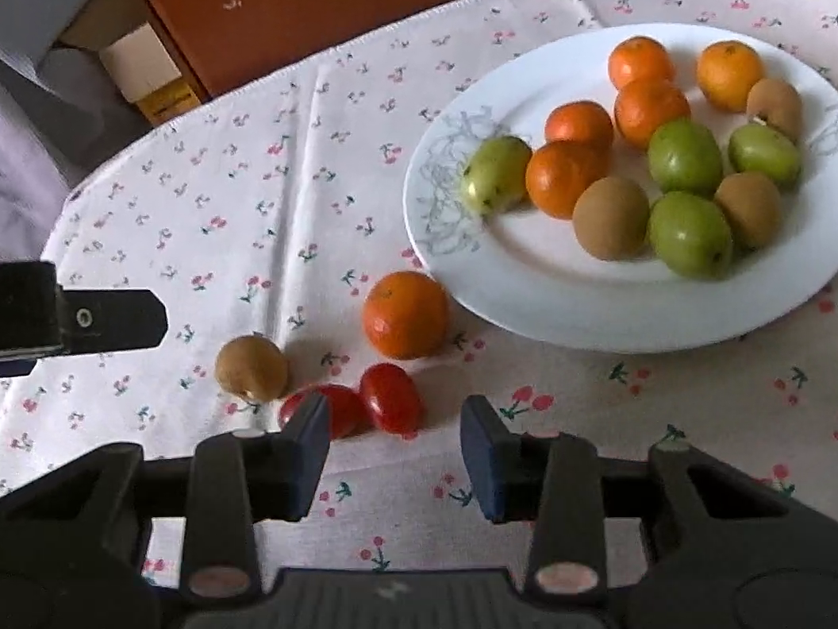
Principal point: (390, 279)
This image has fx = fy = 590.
how far is the tangerine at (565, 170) from the camera along each axis (x right, y down, z forward)? give three numbers in cm.

(6.4, -3.6, 21.2)

